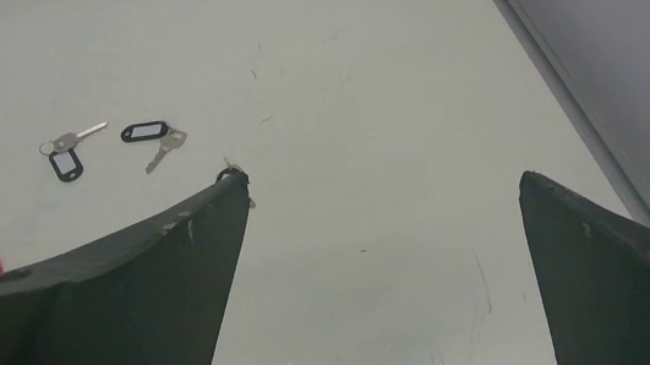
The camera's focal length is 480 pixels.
After a 4.9 inches push forward along its pointing axis, is the end effector still shy of the black-tagged key at 153,130? Reply YES or NO. YES.
Should the TCP slide left or right to align with the black-tagged key at 153,130? Left.
